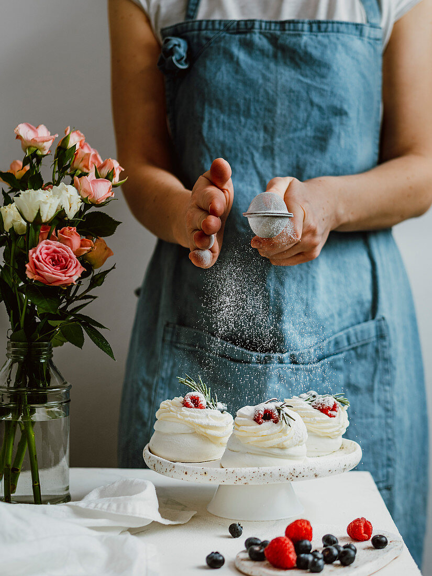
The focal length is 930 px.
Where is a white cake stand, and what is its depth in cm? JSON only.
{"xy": [257, 483], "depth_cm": 102.0}
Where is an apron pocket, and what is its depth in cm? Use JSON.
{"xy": [294, 376], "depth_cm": 128.9}
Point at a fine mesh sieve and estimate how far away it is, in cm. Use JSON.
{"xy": [267, 214], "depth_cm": 109.8}
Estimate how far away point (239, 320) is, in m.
1.302
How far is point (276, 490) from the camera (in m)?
1.061
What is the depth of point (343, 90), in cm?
131.9
